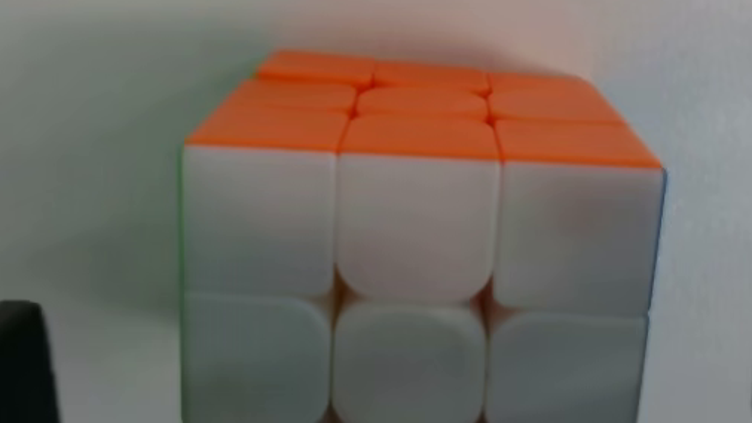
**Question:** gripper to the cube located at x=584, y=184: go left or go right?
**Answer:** right

